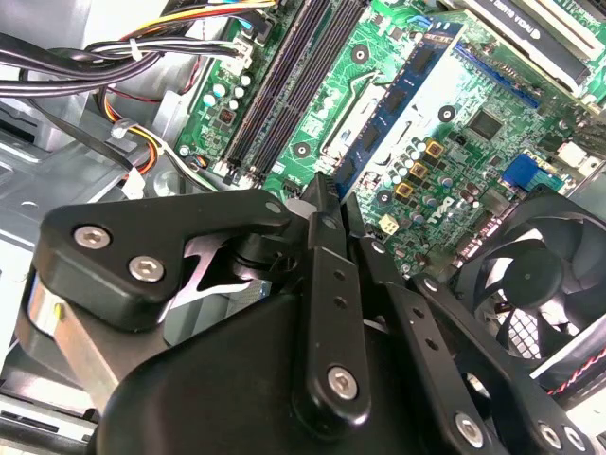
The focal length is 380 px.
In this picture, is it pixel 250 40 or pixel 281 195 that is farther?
pixel 281 195

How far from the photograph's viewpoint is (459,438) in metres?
0.064

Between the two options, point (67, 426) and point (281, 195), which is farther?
point (281, 195)

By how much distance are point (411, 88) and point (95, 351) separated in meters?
0.135

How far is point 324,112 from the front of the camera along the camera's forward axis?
0.260 m

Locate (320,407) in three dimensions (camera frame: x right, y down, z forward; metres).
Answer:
(0.003, 0.030, 0.060)

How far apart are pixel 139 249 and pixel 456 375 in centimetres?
7.3

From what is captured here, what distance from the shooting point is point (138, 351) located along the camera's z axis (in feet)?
0.232

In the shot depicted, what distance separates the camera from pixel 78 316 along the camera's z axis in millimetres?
71

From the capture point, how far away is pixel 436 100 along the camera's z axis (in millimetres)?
259

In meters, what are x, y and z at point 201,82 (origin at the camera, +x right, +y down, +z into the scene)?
(-0.069, -0.097, 0.255)

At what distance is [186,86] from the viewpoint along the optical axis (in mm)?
259

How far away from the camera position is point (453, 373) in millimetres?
80

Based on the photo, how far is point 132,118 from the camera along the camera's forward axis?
275 millimetres

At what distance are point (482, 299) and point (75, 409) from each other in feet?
0.798

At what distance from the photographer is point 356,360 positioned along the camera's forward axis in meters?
0.071

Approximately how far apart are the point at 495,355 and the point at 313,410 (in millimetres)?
65

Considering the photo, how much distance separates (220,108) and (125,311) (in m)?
0.211

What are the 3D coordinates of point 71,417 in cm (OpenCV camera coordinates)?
(-11.4, 9.5, 18.3)

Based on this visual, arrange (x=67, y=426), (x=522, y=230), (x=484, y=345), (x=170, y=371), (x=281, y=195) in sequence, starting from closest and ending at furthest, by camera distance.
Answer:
1. (x=170, y=371)
2. (x=484, y=345)
3. (x=67, y=426)
4. (x=522, y=230)
5. (x=281, y=195)

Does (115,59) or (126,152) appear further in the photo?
(126,152)

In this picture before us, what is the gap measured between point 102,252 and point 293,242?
2.25 inches

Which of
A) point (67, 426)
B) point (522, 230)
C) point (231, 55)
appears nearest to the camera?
point (67, 426)
